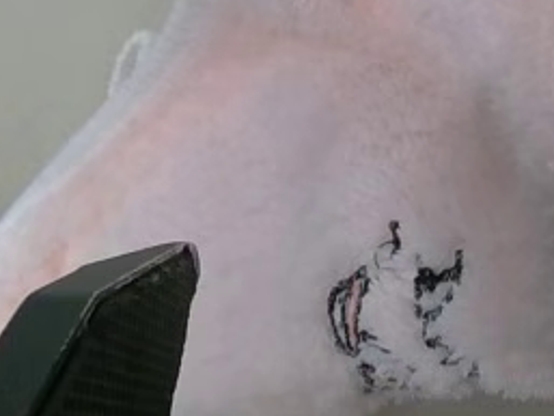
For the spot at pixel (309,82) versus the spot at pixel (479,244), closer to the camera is the spot at pixel (479,244).
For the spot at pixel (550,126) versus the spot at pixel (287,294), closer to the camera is the spot at pixel (550,126).
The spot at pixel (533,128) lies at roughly 10 centimeters from the camera.
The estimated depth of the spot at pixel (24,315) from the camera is 8 centimeters.
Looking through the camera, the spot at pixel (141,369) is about 9 centimeters away.
